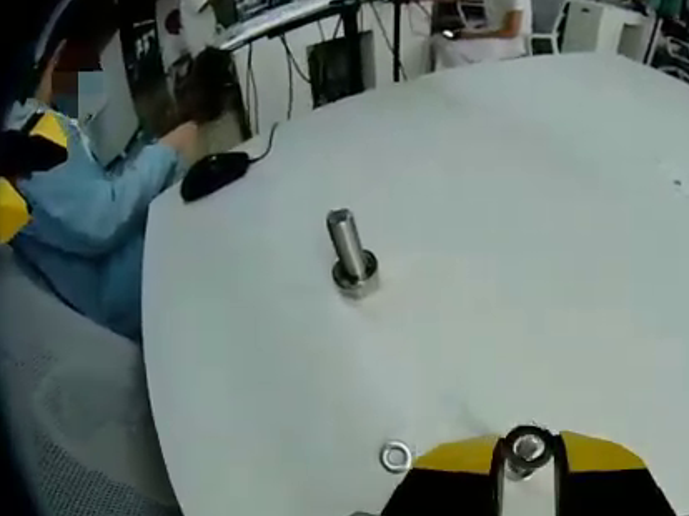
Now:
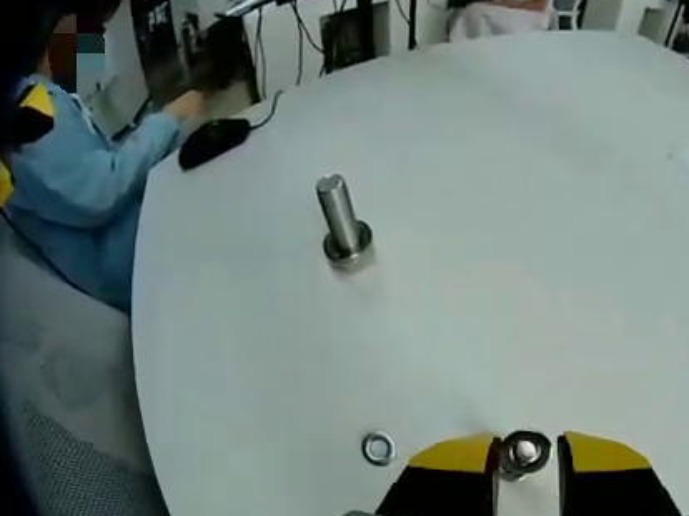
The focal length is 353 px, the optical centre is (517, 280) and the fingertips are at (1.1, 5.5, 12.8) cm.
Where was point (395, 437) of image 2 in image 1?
[410, 446]
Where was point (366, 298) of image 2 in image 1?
[374, 321]
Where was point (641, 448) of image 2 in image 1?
[636, 449]
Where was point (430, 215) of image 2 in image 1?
[430, 241]
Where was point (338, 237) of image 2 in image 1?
[347, 265]
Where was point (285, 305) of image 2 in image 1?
[297, 330]
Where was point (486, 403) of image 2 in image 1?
[490, 408]
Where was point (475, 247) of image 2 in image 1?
[473, 268]
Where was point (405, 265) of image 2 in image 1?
[410, 287]
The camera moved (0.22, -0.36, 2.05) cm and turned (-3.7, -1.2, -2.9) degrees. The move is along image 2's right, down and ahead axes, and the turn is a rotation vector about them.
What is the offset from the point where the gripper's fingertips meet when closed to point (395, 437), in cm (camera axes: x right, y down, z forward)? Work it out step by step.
Same point in image 1: (410, 446)
Lens distortion: large, but it mostly cancels out here
With the camera's turn undone = (410, 446) rotated by (3.7, 1.2, 2.9) degrees = (413, 413)
Shift in y = 413 − 437 = -24 px
Pixels from centre = 413 − 280 = 133 px
Depth = (focal length × move down − pixels from centre × move ahead) / shift = (353 × (-0.36) − 133 × 2.05) / (-24) = (-127.08 − 272.65) / (-24) = -399.73 / (-24) = 16.7 cm
Right of the camera ≈ -6.5 cm
Down from the camera ≈ 8.4 cm
From the fingertips = (right, down, depth) − fingertips = (-6.5, 8.4, 16.7) − (1.1, 5.5, 12.8) = (-7.6, 2.9, 3.9) cm
Would the fingertips close on that exact spot? no
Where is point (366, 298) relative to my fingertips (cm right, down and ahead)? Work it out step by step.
Same point in image 1: (374, 321)
Lens distortion: small
With the camera's turn undone = (374, 321) rotated by (3.7, 1.2, 2.9) degrees = (382, 291)
Shift in x = 382 − 366 = 16 px
Pixels from centre = 382 − 517 = -135 px
Depth = (focal length × move right − pixels from centre × move ahead) / shift = (353 × 0.22 − (-135) × 2.05) / 16 = (77.66 − (-276.75)) / 16 = 354.41 / 16 = 22.2 cm
Right of the camera ≈ -10.1 cm
Down from the camera ≈ 1.3 cm
From the fingertips = (right, down, depth) − fingertips = (-10.1, 1.3, 22.2) − (1.1, 5.5, 12.8) = (-11.2, -4.2, 9.4) cm
Would the fingertips close on that exact spot? no
